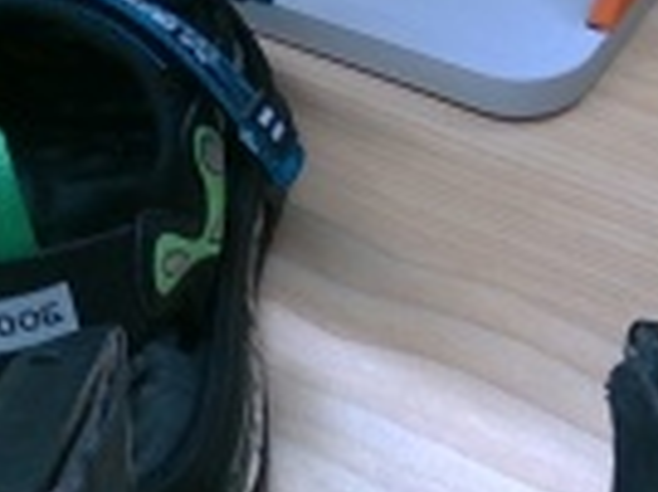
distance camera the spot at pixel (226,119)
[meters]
Estimated at 0.221 m.
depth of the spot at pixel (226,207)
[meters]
It's 0.224 m away.
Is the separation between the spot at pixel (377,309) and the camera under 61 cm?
yep
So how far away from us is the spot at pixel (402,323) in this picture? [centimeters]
The spot at pixel (402,323) sits about 25.0 cm away.
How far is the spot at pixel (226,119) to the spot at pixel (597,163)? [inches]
It comes to 4.3 in.
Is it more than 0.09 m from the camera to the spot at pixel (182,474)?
yep
